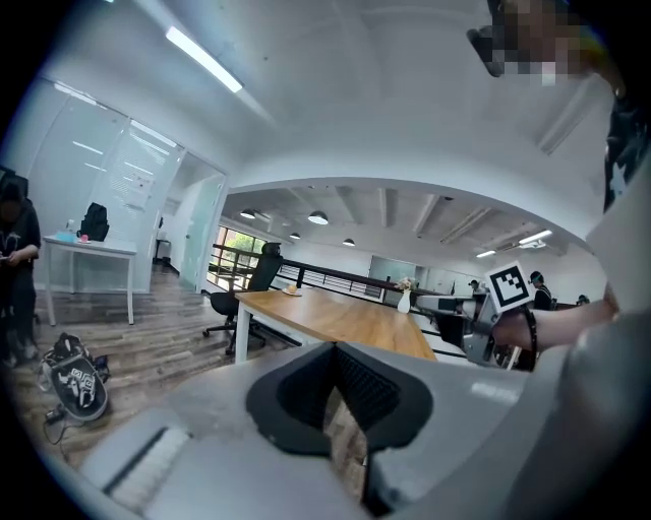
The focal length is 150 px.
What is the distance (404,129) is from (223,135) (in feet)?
10.028

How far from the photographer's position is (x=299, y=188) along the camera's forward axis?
15.619ft

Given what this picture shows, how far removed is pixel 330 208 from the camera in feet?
19.312

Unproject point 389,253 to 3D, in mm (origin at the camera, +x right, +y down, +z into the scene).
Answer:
(2678, -446, 6419)

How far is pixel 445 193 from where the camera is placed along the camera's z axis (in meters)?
1.392

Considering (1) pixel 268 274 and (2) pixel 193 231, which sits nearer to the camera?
(1) pixel 268 274

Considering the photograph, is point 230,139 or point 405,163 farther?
point 230,139

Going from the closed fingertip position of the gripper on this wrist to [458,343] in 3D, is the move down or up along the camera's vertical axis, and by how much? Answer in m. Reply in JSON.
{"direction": "down", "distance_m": 0.089}

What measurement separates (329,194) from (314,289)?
170.25 inches

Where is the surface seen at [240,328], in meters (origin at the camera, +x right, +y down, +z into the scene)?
(-0.492, 0.369, 0.763)

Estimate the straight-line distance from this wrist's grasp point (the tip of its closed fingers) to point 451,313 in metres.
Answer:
0.212

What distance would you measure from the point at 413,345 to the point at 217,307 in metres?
1.515

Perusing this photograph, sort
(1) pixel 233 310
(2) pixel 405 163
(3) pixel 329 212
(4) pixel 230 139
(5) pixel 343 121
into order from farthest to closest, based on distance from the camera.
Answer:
(3) pixel 329 212 → (4) pixel 230 139 → (5) pixel 343 121 → (2) pixel 405 163 → (1) pixel 233 310

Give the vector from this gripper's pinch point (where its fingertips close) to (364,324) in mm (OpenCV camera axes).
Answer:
(189, 273, 665)

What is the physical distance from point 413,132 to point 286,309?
7.981 feet

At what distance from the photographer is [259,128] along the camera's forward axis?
238.9 cm

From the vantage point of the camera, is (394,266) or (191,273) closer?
(191,273)

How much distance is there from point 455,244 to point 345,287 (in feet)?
17.453

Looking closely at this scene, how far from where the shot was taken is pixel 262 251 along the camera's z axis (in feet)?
5.844

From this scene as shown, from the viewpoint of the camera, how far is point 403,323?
35.46 inches

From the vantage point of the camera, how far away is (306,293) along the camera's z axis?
4.100 feet

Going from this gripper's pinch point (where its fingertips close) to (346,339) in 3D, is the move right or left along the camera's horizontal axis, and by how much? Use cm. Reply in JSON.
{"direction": "right", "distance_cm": 6.4}

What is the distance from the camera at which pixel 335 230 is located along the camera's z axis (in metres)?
7.235

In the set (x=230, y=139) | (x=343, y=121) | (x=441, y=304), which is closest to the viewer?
(x=441, y=304)

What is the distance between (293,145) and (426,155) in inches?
79.93

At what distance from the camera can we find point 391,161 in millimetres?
1538

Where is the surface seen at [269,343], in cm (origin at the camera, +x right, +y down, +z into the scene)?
(-66.4, 91.3, 156.4)
